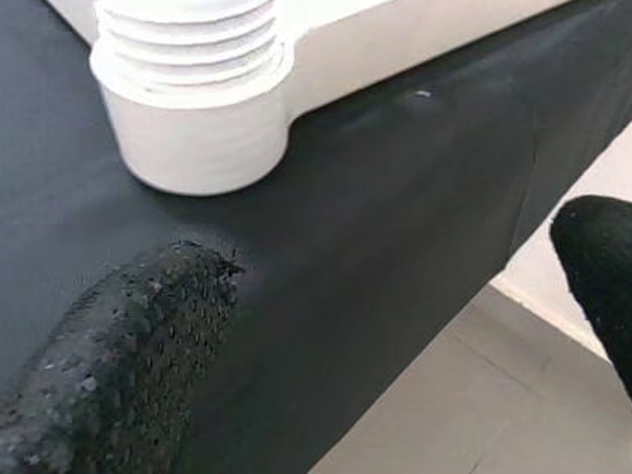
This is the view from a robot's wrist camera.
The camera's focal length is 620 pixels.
1. If I drew a straight line from the spot at (115, 72) to the ribbed socket at (187, 82), how long would it be? Answer in mm. Roughly is fine. Tell me briefly.
21 millimetres
2. how far away is the ribbed socket at (187, 82) from the camera in this shot
Answer in mm. Roughly is fine. Tell me briefly.
158 millimetres.
3. Q: distance between the spot at (66, 261) and the spot at (270, 142)? Answer in mm. Roughly is fine. Answer in a sentence.
They're about 65 millimetres apart.
4. For the log: distance between the spot at (48, 118) and the spot at (381, 179)? Answer in mm. Roughly is fine. Answer in a sentence.
The distance is about 113 millimetres.
5. From the camera's point of view, how much farther is the spot at (381, 179) than the spot at (238, 149)? Answer in mm. Roughly is fine. Answer in a sentence.
My estimate is 27 millimetres.
6. Depth to the spot at (270, 142), please. Answer in mm. Roughly is fine. Tell me briefly.
Around 187 millimetres.
7. Under 120 millimetres from the camera, the spot at (115, 72)?
No.
